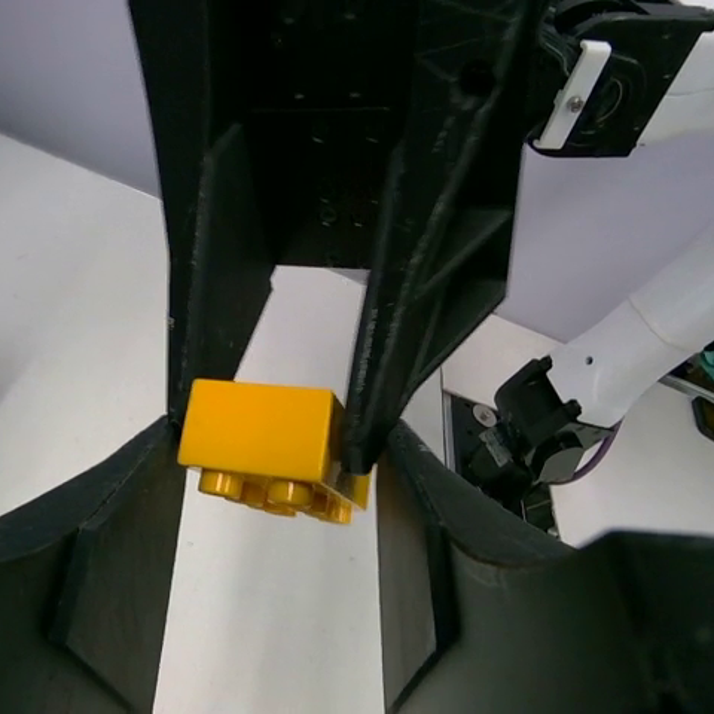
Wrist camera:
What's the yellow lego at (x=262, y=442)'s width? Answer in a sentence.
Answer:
In reality, the yellow lego at (x=262, y=442) is 3.3 cm wide.
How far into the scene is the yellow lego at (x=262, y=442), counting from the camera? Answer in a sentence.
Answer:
The yellow lego at (x=262, y=442) has a depth from the camera of 11.7 cm.
